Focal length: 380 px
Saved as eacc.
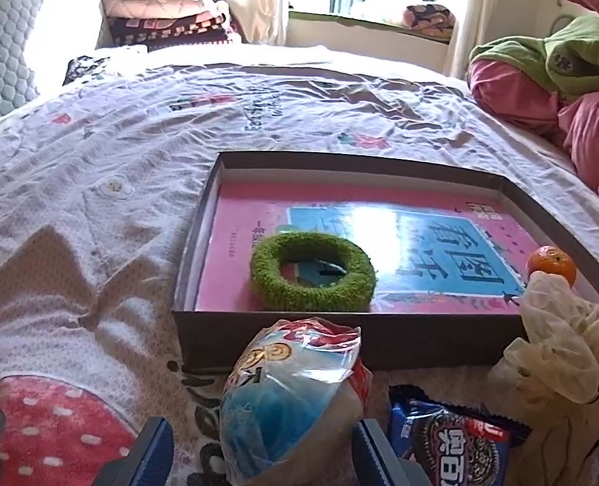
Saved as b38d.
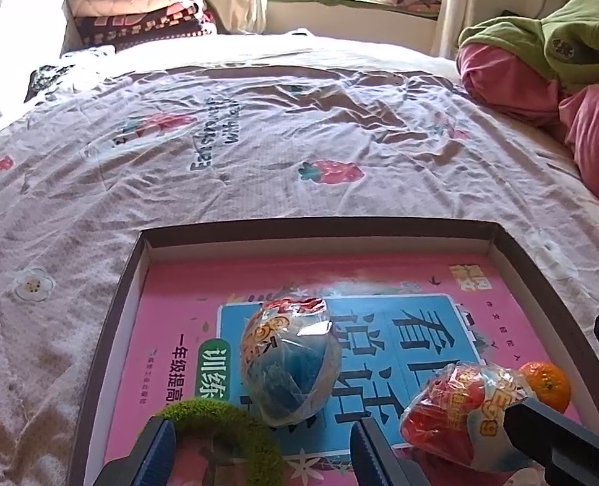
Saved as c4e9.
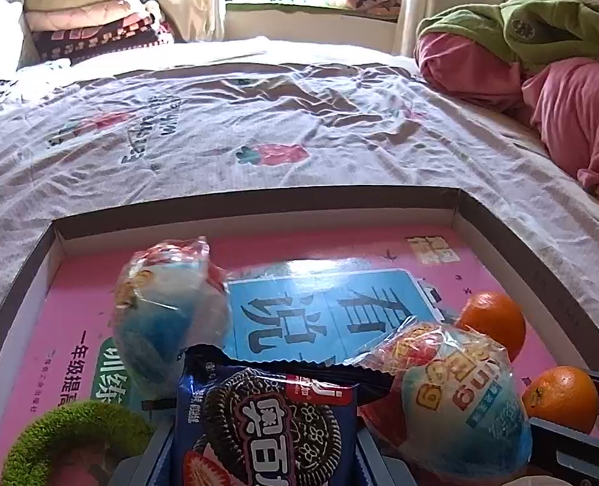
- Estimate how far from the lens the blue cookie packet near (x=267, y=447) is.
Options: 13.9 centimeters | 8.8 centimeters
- 8.8 centimeters
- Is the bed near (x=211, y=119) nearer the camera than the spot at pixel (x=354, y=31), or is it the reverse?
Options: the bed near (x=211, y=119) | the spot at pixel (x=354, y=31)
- the bed near (x=211, y=119)
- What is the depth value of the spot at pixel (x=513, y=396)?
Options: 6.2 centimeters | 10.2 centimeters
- 10.2 centimeters
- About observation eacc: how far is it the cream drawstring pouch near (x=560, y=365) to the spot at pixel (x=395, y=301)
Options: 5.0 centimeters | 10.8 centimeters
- 10.8 centimeters
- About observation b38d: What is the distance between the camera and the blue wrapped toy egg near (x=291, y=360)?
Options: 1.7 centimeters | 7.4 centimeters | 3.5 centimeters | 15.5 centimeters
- 15.5 centimeters
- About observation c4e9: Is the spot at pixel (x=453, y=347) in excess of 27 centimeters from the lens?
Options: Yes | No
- No
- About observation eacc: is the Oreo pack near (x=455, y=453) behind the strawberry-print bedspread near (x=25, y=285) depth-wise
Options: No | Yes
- No
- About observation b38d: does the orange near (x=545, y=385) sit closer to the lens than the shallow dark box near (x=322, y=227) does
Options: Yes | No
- Yes
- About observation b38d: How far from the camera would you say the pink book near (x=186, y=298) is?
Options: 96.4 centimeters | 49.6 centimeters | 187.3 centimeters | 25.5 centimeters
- 25.5 centimeters
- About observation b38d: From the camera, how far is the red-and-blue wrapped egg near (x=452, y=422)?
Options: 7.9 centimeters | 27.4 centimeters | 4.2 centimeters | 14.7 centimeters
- 14.7 centimeters
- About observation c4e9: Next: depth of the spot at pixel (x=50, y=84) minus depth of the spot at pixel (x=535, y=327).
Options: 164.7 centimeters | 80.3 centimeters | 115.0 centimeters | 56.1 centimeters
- 56.1 centimeters
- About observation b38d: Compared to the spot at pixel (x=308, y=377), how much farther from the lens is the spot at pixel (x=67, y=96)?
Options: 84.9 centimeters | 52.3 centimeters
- 52.3 centimeters
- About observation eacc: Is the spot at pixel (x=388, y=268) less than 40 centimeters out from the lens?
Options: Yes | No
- Yes
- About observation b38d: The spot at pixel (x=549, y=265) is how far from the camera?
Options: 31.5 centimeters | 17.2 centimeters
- 31.5 centimeters
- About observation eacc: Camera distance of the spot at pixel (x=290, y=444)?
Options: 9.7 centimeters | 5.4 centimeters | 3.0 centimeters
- 9.7 centimeters
